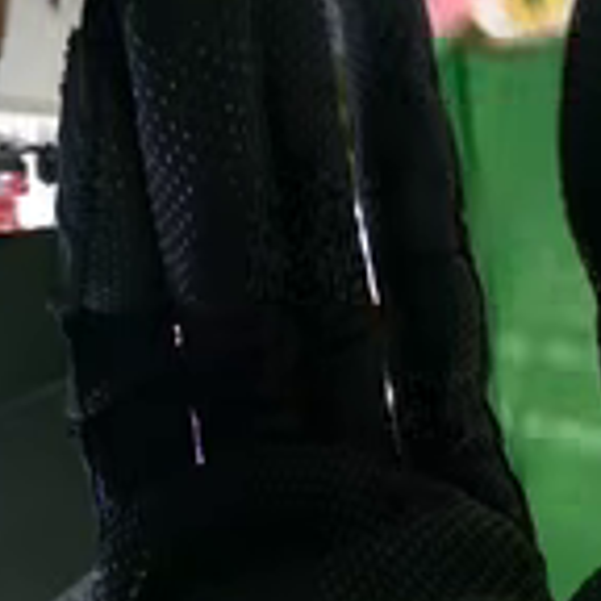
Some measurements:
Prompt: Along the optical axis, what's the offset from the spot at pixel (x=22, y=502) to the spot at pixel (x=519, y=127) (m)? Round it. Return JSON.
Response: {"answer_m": 0.4}

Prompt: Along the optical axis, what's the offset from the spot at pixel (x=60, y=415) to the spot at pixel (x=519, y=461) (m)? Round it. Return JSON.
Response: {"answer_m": 0.4}

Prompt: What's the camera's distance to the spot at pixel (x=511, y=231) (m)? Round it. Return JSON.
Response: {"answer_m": 1.3}

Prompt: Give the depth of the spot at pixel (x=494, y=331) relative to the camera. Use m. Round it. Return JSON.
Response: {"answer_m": 1.3}

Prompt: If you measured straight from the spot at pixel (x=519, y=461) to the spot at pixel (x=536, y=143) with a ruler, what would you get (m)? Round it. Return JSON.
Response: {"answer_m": 0.5}

